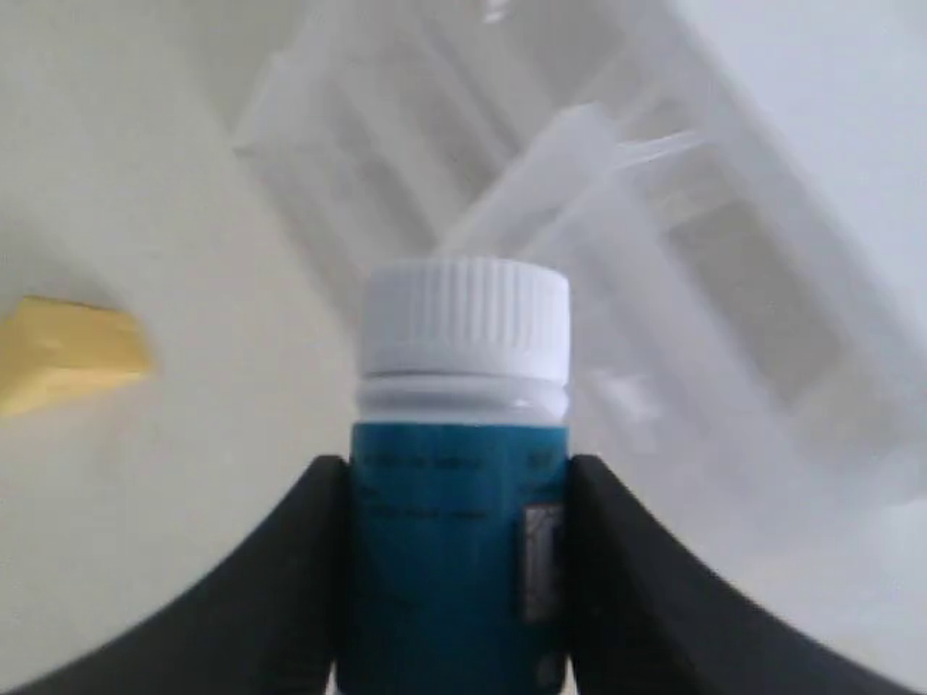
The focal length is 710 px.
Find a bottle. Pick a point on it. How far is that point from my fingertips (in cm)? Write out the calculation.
Where the fingertips would meet: pixel (458, 506), depth: about 12.0 cm
Bottle: pixel (458, 448), depth: about 9.7 cm
Ahead = object depth - fingertip depth = 9.7 - 12.0 = -2.3 cm
Right of the fingertips: about 0.0 cm
Down from the fingertips: about -1.4 cm
Total distance = sqrt(ahead^2 + right^2 + down^2) = sqrt((-2.3)^2 + 0.0^2 + (-1.4)^2) = 2.7 cm
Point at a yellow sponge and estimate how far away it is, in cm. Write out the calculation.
Position in the image: (65, 351)
Edge pixels: (51, 300), (77, 395)
Apparent size = sqrt((77 - 51)^2 + (395 - 300)^2) = 98 px
Actual size: about 4.6 cm
Distance from the camera = focal length * actual size / apparent size = 710 * 4.6 / 98 = 33.3 cm
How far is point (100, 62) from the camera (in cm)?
43.1
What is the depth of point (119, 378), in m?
0.342
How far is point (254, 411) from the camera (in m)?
0.371
